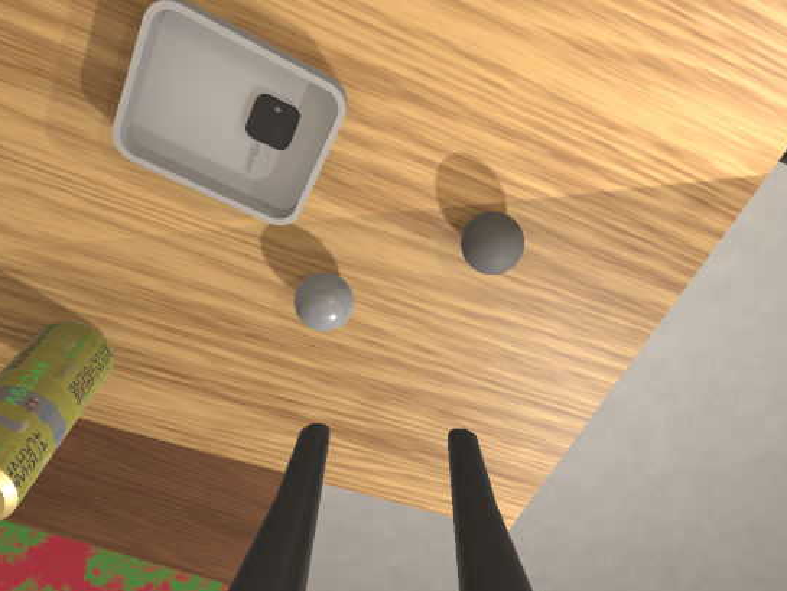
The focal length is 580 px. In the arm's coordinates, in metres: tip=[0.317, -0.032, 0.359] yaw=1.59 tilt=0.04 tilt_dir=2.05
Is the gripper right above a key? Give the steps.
Key: pixel (270, 127)
Spot straight below the gripper: (383, 85)
Offset right in the picture ≈ -0.065 m
Offset up in the picture ≈ -0.025 m
Picture right, in the arm's axes = (cos(yaw), sin(yaw)) = (cos(1.59), sin(1.59)) = (-0.019, 1.000)
Picture up, in the arm's axes = (-sin(yaw), cos(yaw)) = (-1.000, -0.019)
Move = offset right * picture right + offset up * picture up = -0.065 * (-0.019, 1.000) + (-0.025) * (-1.000, -0.019) = (0.026, -0.065) m
Target = tip + move = (0.317, -0.032) + (0.026, -0.065) = (0.343, -0.097) m
Distance to move = sqrt(0.026^2 + (-0.065)^2) = 0.070 m
Lined up (within 0.02 m)? 0.070 >= 0.02, so no
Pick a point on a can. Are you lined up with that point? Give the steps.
Can: pixel (20, 421)
Spot straight below the gripper: (383, 85)
Offset right in the picture ≈ -0.197 m
Offset up in the picture ≈ -0.168 m
Picture right, in the arm's axes = (cos(yaw), sin(yaw)) = (cos(1.59), sin(1.59)) = (-0.019, 1.000)
Picture up, in the arm's axes = (-sin(yaw), cos(yaw)) = (-1.000, -0.019)
Move = offset right * picture right + offset up * picture up = -0.197 * (-0.019, 1.000) + (-0.168) * (-1.000, -0.019) = (0.172, -0.194) m
Target = tip + move = (0.317, -0.032) + (0.172, -0.194) = (0.489, -0.226) m
Distance to move = sqrt(0.172^2 + (-0.194)^2) = 0.259 m
Lined up (within 0.02 m)? 0.259 >= 0.02, so no
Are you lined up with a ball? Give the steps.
Ball: pixel (493, 243)
Spot straight below the gripper: (383, 85)
Offset right in the picture ≈ 0.067 m
Offset up in the picture ≈ -0.081 m
Picture right, in the arm's axes = (cos(yaw), sin(yaw)) = (cos(1.59), sin(1.59)) = (-0.019, 1.000)
Picture up, in the arm's axes = (-sin(yaw), cos(yaw)) = (-1.000, -0.019)
Move = offset right * picture right + offset up * picture up = 0.067 * (-0.019, 1.000) + (-0.081) * (-1.000, -0.019) = (0.080, 0.069) m
Target = tip + move = (0.317, -0.032) + (0.080, 0.069) = (0.397, 0.037) m
Distance to move = sqrt(0.080^2 + 0.069^2) = 0.106 m
Lined up (within 0.02 m)? 0.106 >= 0.02, so no
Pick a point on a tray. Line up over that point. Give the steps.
Tray: pixel (211, 109)
Spot straight below the gripper: (383, 85)
Offset right in the picture ≈ -0.099 m
Offset up in the picture ≈ -0.016 m
Picture right, in the arm's axes = (cos(yaw), sin(yaw)) = (cos(1.59), sin(1.59)) = (-0.019, 1.000)
Picture up, in the arm's axes = (-sin(yaw), cos(yaw)) = (-1.000, -0.019)
Move = offset right * picture right + offset up * picture up = -0.099 * (-0.019, 1.000) + (-0.016) * (-1.000, -0.019) = (0.018, -0.099) m
Target = tip + move = (0.317, -0.032) + (0.018, -0.099) = (0.335, -0.131) m
Distance to move = sqrt(0.018^2 + (-0.099)^2) = 0.101 m
Already lined up (within 0.02 m)? 0.101 >= 0.02, so no
